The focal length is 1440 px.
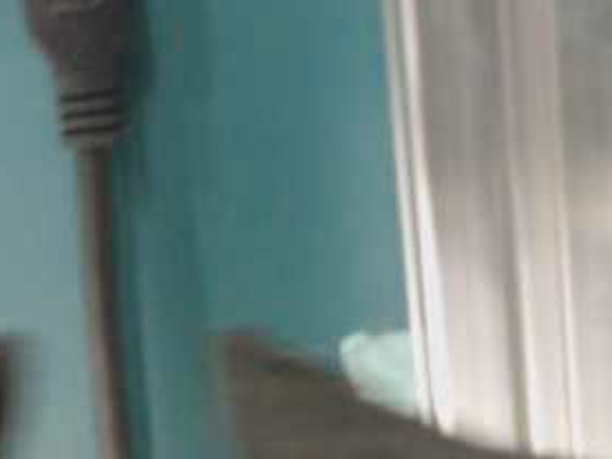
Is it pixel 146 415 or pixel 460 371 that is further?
pixel 146 415

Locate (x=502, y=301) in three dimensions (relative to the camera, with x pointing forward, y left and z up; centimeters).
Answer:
(20.2, -2.7, -1.0)

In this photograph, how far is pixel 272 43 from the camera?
8.59 inches

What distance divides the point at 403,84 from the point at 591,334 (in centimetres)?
4.4

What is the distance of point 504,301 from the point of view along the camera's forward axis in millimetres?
202

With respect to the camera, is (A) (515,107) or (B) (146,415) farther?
(B) (146,415)

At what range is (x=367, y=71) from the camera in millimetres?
220

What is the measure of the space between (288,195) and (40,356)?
4.7 centimetres

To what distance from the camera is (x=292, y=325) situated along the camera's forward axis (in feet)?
0.746

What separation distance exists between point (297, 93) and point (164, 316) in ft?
0.133

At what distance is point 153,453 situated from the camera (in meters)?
0.230

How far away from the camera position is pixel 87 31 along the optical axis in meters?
0.210

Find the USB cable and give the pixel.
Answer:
(107, 435)

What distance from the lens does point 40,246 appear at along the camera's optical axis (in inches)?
8.74

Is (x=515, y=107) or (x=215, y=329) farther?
(x=215, y=329)

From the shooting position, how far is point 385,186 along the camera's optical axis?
223 millimetres

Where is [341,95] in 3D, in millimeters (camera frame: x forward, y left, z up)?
(220, -5, 20)
